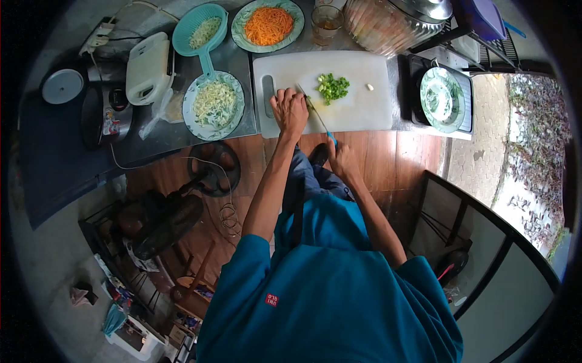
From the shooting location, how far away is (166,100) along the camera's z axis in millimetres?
391

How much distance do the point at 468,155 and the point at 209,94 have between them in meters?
2.178

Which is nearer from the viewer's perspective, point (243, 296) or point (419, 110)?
point (243, 296)

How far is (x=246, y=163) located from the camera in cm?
134.5

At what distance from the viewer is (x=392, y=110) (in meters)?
0.474

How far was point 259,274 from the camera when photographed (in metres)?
0.271

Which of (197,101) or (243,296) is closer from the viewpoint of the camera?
(243,296)

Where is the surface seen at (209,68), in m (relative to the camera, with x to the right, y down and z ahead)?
(-0.222, -0.308, 0.385)

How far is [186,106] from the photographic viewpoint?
482 mm

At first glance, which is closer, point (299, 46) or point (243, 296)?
point (243, 296)

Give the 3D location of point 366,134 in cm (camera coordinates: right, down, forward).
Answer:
(53.7, -36.3, 123.5)

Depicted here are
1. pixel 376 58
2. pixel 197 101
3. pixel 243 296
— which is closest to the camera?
pixel 243 296

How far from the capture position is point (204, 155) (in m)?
1.318

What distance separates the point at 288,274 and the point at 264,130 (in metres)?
0.395

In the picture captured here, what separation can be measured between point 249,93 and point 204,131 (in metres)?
0.181

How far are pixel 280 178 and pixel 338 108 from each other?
10.46 inches

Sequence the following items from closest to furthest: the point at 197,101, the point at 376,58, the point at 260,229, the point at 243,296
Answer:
the point at 243,296
the point at 260,229
the point at 376,58
the point at 197,101

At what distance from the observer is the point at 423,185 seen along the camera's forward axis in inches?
50.02

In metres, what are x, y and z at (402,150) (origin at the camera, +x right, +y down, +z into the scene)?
(0.842, -0.266, 1.235)

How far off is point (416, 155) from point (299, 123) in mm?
1243

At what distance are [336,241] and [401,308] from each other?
0.262 m

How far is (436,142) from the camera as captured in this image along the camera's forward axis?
3.867 feet

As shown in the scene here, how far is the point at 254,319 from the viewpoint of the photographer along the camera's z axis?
0.194 meters
